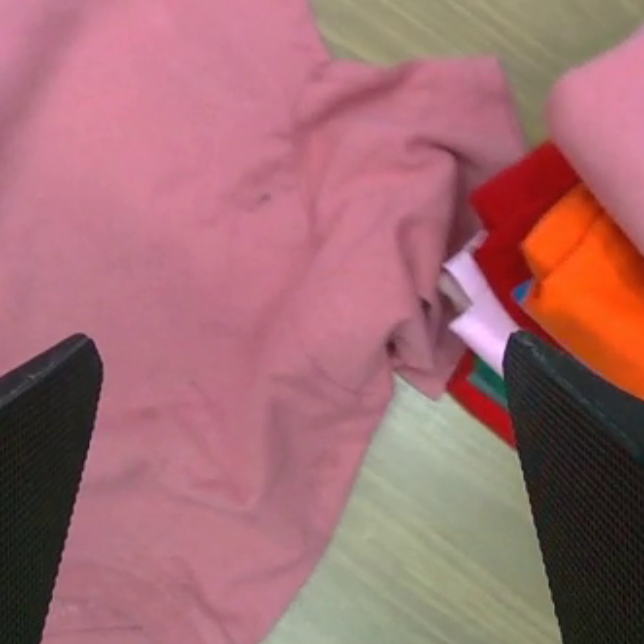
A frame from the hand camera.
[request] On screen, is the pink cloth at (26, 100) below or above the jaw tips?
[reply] The pink cloth at (26, 100) appears above the jaw tips in the photo.
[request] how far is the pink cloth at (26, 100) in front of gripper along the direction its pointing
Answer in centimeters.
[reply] Something like 21.7 centimeters.
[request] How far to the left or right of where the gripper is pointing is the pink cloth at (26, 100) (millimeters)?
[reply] Just about 141 millimeters left.
